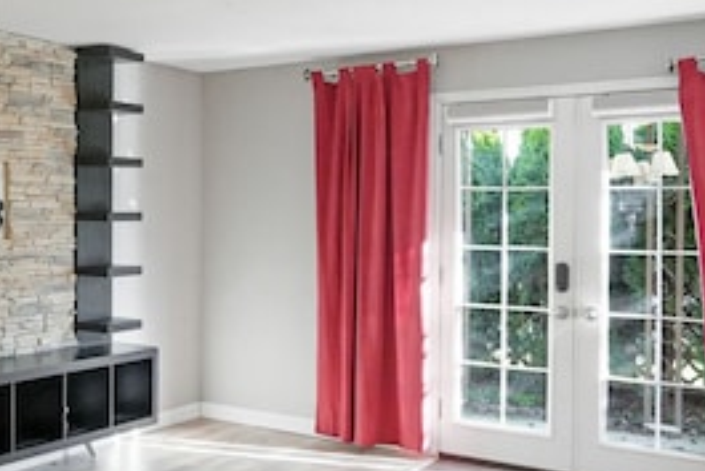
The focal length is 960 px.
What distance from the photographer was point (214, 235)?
6.72 metres

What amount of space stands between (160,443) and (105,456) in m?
0.49

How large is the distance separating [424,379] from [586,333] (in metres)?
0.96

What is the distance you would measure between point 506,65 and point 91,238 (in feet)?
8.54

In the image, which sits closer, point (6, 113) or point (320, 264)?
point (6, 113)

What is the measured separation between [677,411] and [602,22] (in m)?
2.03

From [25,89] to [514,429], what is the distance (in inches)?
133

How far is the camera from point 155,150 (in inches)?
248

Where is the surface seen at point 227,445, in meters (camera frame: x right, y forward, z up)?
(-0.79, 5.98, -1.31)

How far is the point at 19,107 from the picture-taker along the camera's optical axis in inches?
205

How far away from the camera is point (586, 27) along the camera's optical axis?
17.7 feet

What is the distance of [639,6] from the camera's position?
4882 millimetres

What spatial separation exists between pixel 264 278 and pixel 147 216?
899 millimetres

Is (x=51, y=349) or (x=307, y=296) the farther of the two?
(x=307, y=296)

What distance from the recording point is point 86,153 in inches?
221

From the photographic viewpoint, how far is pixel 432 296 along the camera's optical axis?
5.90 meters

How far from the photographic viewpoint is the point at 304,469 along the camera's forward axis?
552 centimetres

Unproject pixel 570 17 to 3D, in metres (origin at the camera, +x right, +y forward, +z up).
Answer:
(1.05, 5.10, 1.09)

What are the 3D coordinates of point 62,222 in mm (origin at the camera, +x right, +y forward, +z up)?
(-1717, 5519, 78)

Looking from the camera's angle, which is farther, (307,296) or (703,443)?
(307,296)

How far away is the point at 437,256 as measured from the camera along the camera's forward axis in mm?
5906
